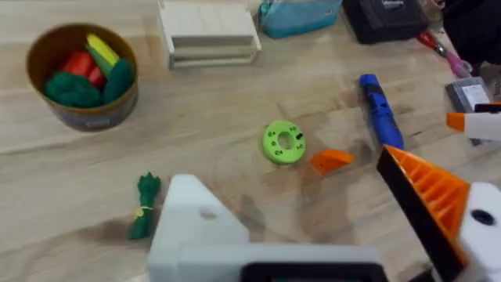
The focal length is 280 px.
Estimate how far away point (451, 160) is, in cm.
73.7
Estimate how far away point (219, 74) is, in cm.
58.6
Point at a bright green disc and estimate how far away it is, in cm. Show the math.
Location: (284, 155)
Edge pixels: (283, 121), (283, 164)
Apparent size = 164 - 121 = 43 px
Real size ~ 8.8 cm
Depth = focal length * real size / apparent size = 280 * 8.8 / 43 = 57.3 cm
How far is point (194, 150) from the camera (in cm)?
51.6
